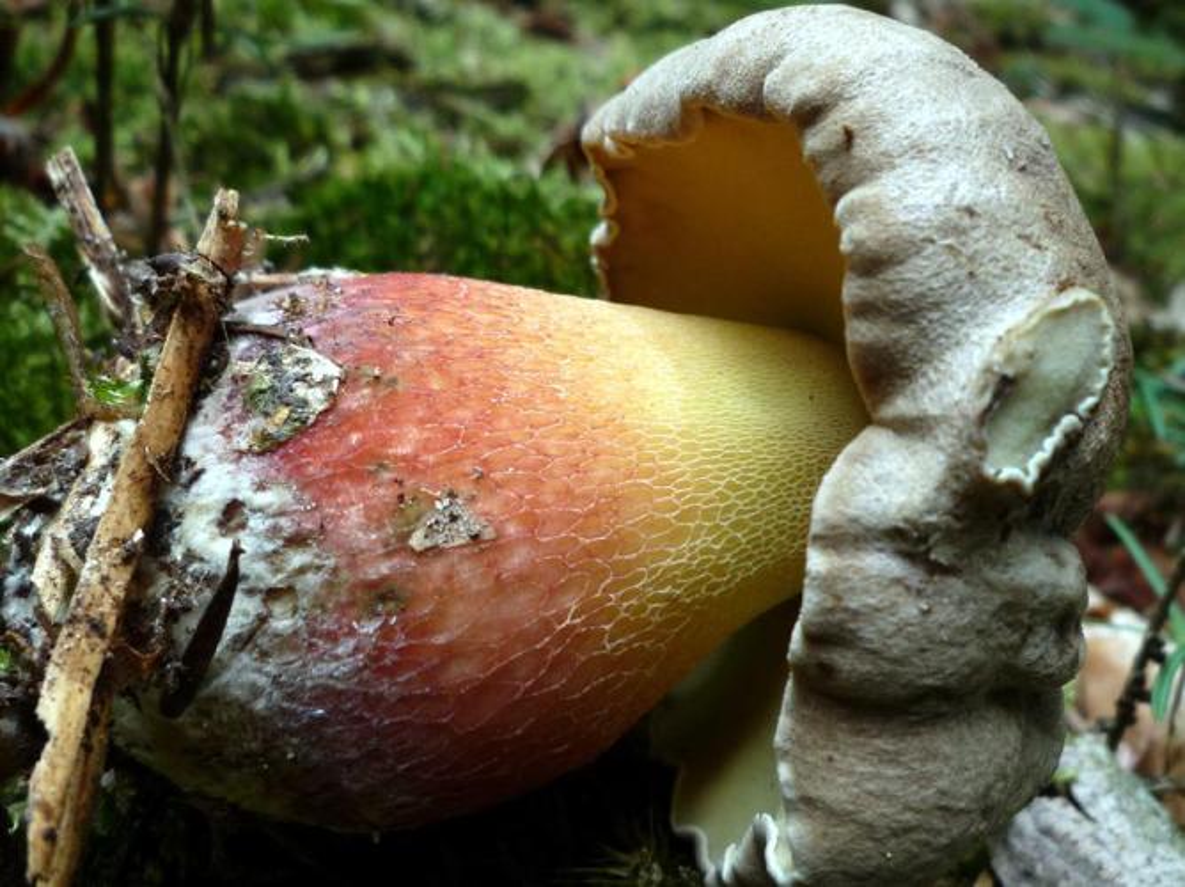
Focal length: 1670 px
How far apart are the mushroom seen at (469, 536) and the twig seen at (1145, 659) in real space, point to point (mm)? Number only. 93
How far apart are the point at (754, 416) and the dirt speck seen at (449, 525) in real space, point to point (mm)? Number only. 37
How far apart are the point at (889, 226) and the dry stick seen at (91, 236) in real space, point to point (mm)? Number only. 95
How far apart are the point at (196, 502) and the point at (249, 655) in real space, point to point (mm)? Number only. 16
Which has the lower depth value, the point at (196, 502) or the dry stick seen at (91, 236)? point at (196, 502)
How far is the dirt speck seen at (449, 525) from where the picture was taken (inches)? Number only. 6.5
